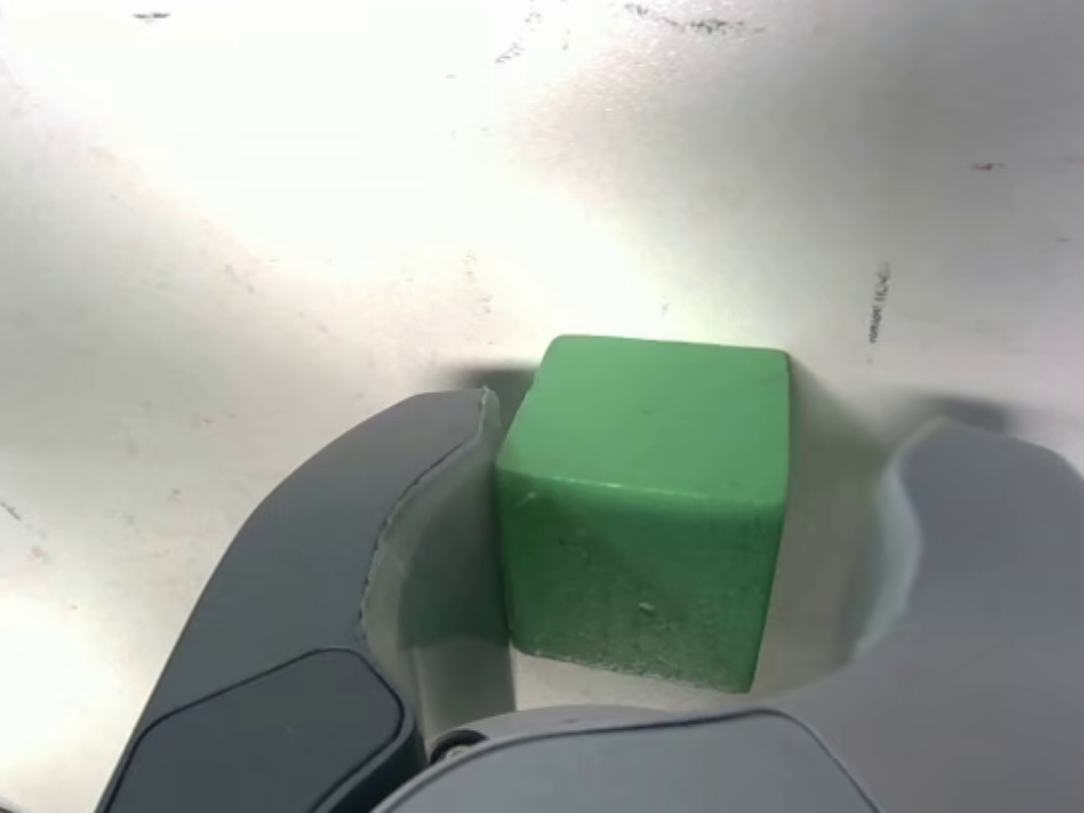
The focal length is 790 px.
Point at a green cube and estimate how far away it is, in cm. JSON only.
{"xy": [652, 506], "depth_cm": 10.4}
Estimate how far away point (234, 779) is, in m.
0.065
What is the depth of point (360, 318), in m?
0.149
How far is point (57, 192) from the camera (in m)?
0.151
